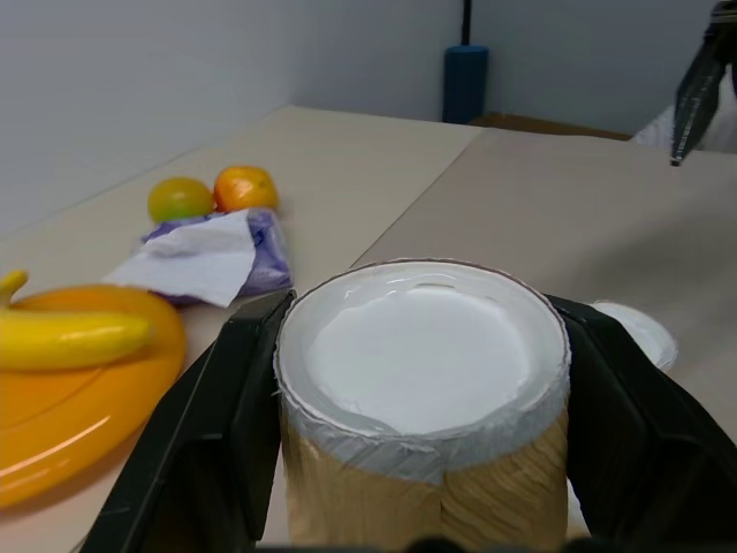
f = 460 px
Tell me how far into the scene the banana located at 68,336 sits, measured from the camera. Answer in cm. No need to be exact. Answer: Its depth is about 26 cm.
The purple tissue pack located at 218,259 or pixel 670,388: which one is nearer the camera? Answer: That's pixel 670,388.
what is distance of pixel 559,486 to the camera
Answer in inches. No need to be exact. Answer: Somewhere near 3 in.
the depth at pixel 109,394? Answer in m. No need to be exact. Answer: Maybe 0.27 m.
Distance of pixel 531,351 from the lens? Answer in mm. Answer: Somewhere near 72 mm.
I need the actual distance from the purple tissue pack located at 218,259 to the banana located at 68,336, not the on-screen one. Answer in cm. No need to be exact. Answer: About 13 cm, straight-line.
